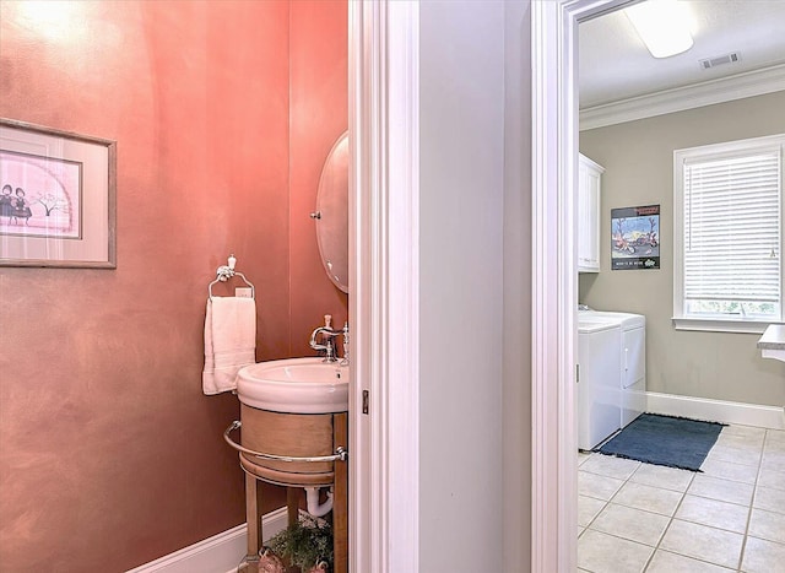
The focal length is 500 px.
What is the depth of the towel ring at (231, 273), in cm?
203.0
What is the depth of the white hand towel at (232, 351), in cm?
193.4
